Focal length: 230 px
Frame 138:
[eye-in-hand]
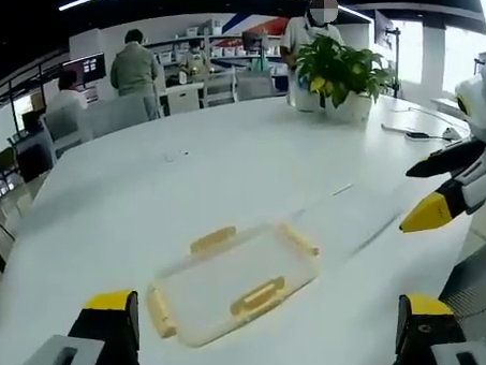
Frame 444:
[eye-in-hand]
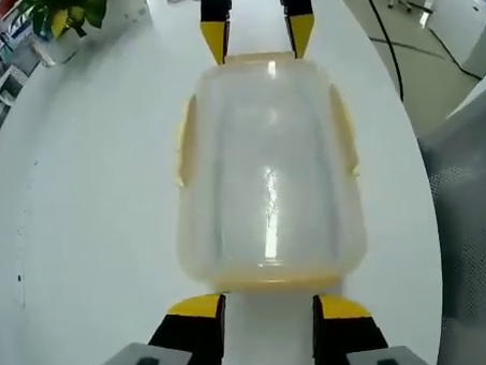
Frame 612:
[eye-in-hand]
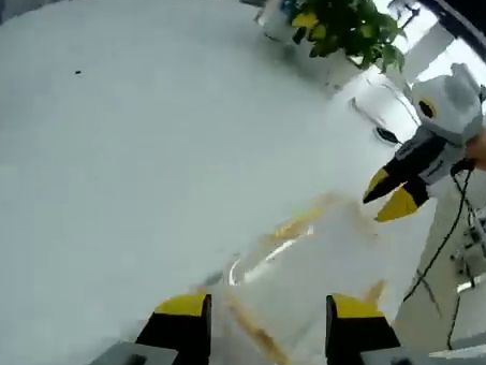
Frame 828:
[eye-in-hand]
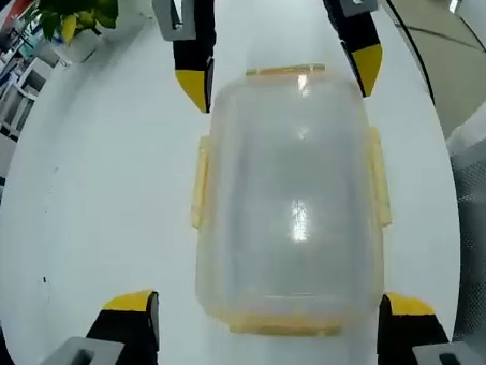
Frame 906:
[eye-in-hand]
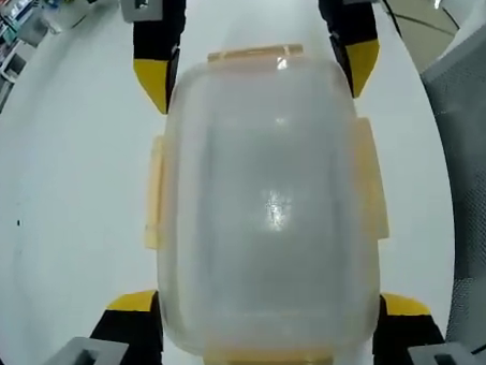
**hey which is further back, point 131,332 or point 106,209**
Point 106,209

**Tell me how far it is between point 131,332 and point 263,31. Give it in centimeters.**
Approx. 29.8cm

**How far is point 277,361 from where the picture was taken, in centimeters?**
Approx. 8.3cm

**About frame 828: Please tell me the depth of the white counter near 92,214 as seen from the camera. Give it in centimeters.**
Approx. 26.4cm

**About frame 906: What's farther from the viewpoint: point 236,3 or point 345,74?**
Point 236,3

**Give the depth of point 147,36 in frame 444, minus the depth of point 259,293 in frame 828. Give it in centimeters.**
20.0cm

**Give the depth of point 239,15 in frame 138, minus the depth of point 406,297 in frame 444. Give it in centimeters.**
461.6cm

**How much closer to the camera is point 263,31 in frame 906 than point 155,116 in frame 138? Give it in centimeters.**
229.4cm

